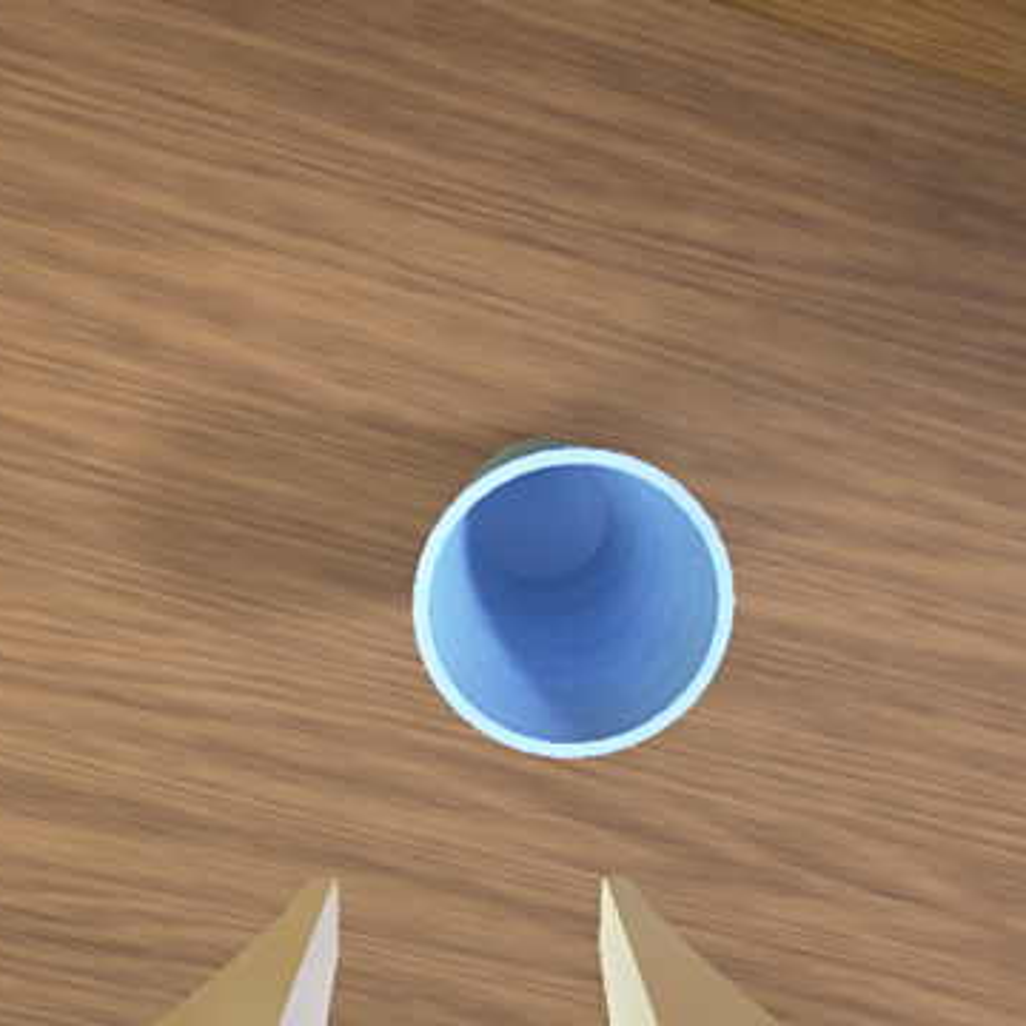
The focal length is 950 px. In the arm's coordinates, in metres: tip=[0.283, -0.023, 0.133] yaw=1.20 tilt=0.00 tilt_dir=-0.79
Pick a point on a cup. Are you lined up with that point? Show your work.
Cup: at (571, 599)
Spot straight below the gripper: (473, 579)
Error right in the picture ≈ 0.030 m
Error up in the picture ≈ -0.010 m
Picture right, in the arm's axes = (cos(yaw), sin(yaw)) = (cos(1.20), sin(1.20)) = (0.362, 0.932)
Picture up, in the arm's axes = (-sin(yaw), cos(yaw)) = (-0.932, 0.362)
Move = error right × picture right + error up × picture up = 0.030 × (0.362, 0.932) + (-0.010) × (-0.932, 0.362) = (0.020, 0.024) m
Goal = tip + move = (0.283, -0.023) + (0.020, 0.024) = (0.303, 0.001) m
Length of the move = √(0.020² + 0.024²) = 0.031 m
Lined up (within 0.02 m)? 0.031 ≥ 0.02, so no
